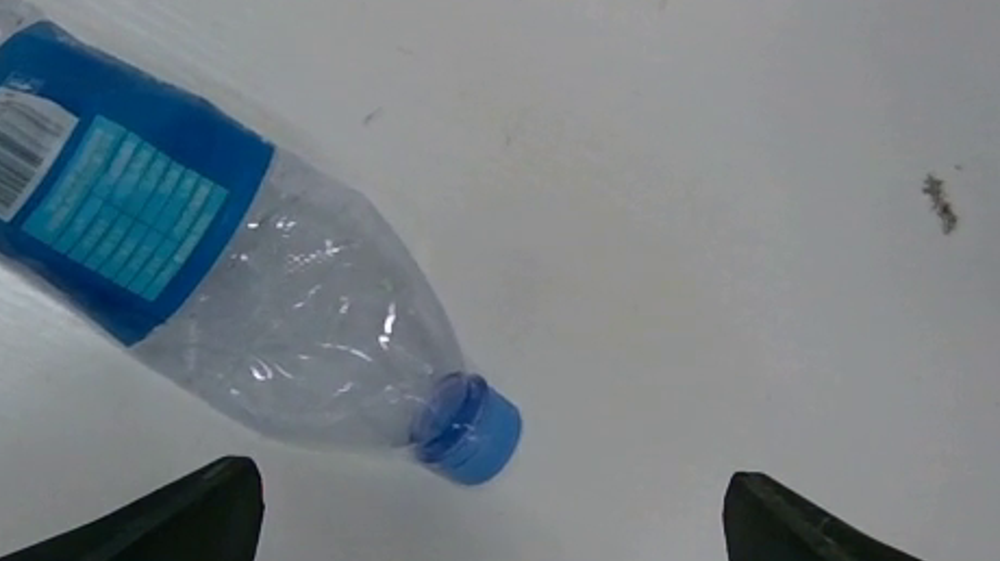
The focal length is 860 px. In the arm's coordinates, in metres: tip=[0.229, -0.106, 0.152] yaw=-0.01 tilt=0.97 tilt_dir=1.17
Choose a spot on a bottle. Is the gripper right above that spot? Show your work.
Bottle: at (248, 277)
Going straight down, the gripper lands at: (301, 439)
Gap right in the picture ≈ -0.023 m
Gap up in the picture ≈ 0.045 m
Picture right, in the arm's axes = (cos(yaw), sin(yaw)) = (cos(-0.01), sin(-0.01)) = (1.000, -0.010)
Picture up, in the arm's axes = (-sin(yaw), cos(yaw)) = (0.010, 1.000)
Move = gap right · picture right + gap up · picture up = -0.023 · (1.000, -0.010) + 0.045 · (0.010, 1.000) = (-0.023, 0.045) m
Target = tip + move = (0.229, -0.106) + (-0.023, 0.045) = (0.206, -0.061) m
Distance to move = √((-0.023)² + 0.045²) = 0.051 m
Lined up (within 0.02 m)? 0.051 ≥ 0.02, so no
